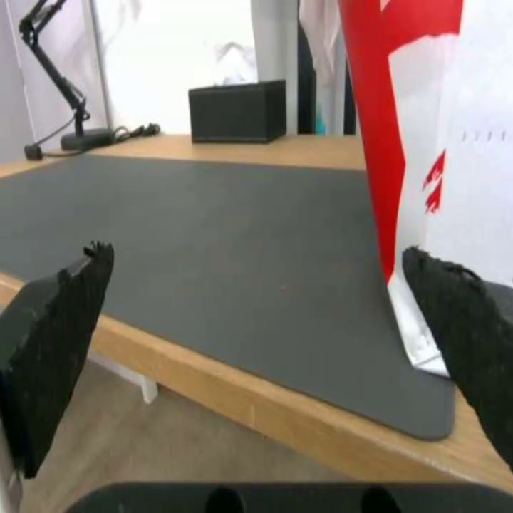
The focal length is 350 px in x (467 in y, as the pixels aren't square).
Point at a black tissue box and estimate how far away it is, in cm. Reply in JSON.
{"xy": [235, 110], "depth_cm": 78.4}
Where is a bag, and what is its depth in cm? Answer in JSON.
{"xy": [499, 142], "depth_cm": 16.8}
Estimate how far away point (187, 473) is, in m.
1.11
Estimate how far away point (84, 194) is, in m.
0.58
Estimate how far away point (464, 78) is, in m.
0.17
